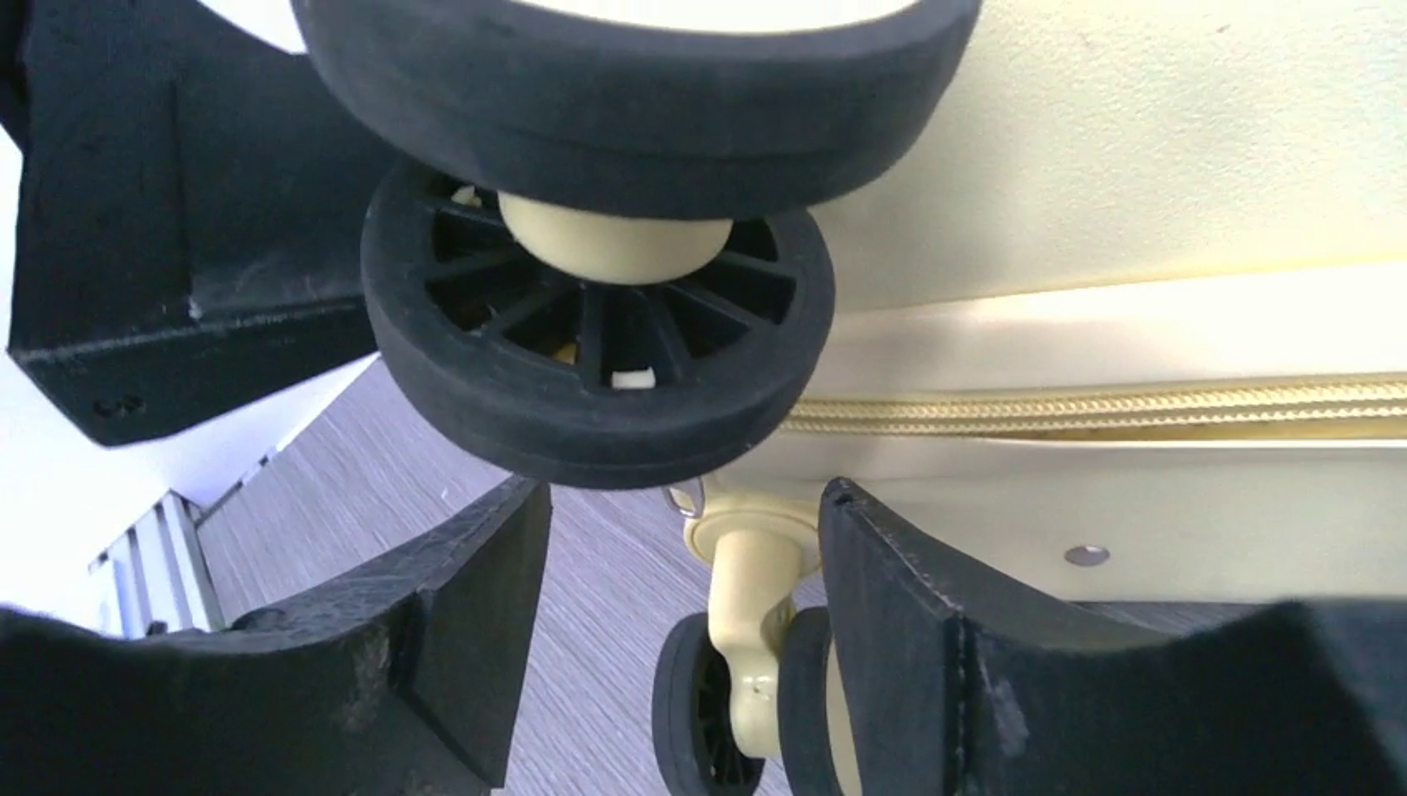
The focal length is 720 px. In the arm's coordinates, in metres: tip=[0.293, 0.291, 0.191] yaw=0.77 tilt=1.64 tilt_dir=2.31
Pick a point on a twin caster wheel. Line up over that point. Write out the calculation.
Twin caster wheel: pixel (603, 322)
Spot straight below the gripper: (787, 631)
Offset right in the image: about 0.023 m, ignoring height (the point only appears left of the landing spot because of the viewpoint)
Offset up in the image: about -0.032 m, ignoring height (the point only appears above the landing spot because of the viewpoint)
Image right, in the arm's axes = (cos(yaw), sin(yaw)) = (cos(0.77), sin(0.77)) = (0.718, 0.696)
Image up, in the arm's axes = (-sin(yaw), cos(yaw)) = (-0.696, 0.718)
Move = offset right * image right + offset up * image up = 0.023 * (0.718, 0.696) + (-0.032) * (-0.696, 0.718) = (0.039, -0.007) m
New position = tip + move = (0.293, 0.291) + (0.039, -0.007) = (0.332, 0.284) m
Length of the move = sqrt(0.039^2 + (-0.007)^2) = 0.040 m
Lined up to begin with (within 0.02 m)? 0.040 >= 0.02, so no
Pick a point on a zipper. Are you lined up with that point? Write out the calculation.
Zipper: pixel (1042, 415)
Spot straight below the gripper: (787, 631)
Offset right in the image: about 0.073 m
Offset up in the image: about 0.005 m
Image right, in the arm's axes = (cos(yaw), sin(yaw)) = (cos(0.77), sin(0.77)) = (0.718, 0.696)
Image up, in the arm's axes = (-sin(yaw), cos(yaw)) = (-0.696, 0.718)
Move = offset right * image right + offset up * image up = 0.073 * (0.718, 0.696) + 0.005 * (-0.696, 0.718) = (0.049, 0.054) m
New position = tip + move = (0.293, 0.291) + (0.049, 0.054) = (0.342, 0.345) m
Length of the move = sqrt(0.049^2 + 0.054^2) = 0.073 m
Lined up (within 0.02 m)? 0.073 >= 0.02, so no
